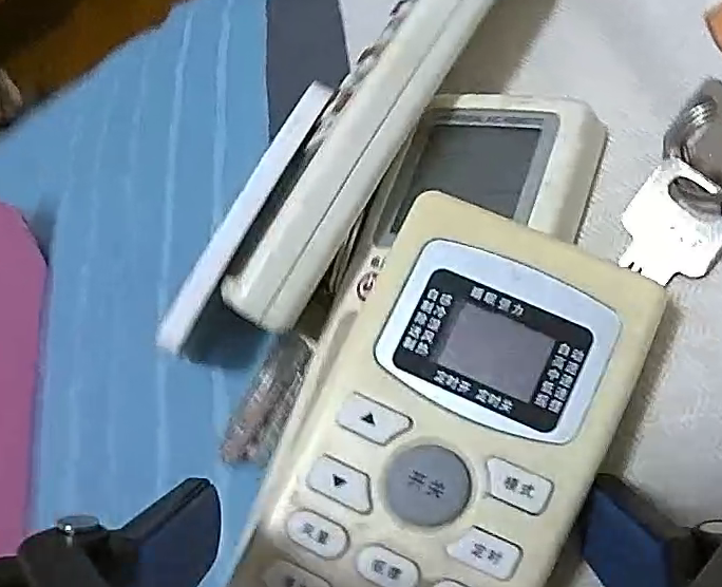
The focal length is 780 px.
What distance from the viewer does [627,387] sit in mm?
133

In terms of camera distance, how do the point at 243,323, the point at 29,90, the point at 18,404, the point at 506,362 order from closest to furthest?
the point at 506,362 → the point at 243,323 → the point at 18,404 → the point at 29,90

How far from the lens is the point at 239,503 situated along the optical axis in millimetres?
192

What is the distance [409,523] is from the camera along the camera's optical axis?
134 mm

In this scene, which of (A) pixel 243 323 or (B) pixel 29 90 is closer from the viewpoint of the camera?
(A) pixel 243 323

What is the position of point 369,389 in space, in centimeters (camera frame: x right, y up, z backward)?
(0.2, -1.7, -14.4)

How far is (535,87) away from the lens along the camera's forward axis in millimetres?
192

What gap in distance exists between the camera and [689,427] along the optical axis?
5.46 inches

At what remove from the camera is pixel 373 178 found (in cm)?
17.3

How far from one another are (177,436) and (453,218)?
111 millimetres

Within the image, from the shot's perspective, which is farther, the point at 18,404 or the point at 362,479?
the point at 18,404

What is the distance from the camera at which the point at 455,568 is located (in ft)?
0.419

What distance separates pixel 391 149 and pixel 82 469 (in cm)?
14.5

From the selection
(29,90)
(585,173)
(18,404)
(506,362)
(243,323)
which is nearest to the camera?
(506,362)

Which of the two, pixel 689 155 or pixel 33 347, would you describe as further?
pixel 33 347

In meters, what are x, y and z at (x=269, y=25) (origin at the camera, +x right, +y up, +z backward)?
(-0.034, 0.098, -0.277)

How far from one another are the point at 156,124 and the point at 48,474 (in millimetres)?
137

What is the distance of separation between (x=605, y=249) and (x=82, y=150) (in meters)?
0.243

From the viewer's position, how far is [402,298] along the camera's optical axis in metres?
0.147

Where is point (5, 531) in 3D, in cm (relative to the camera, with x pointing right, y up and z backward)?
(-11.8, -7.8, -23.4)

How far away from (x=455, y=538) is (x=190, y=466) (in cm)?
10.1

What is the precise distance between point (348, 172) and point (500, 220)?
0.040m

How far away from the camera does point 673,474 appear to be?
0.449ft
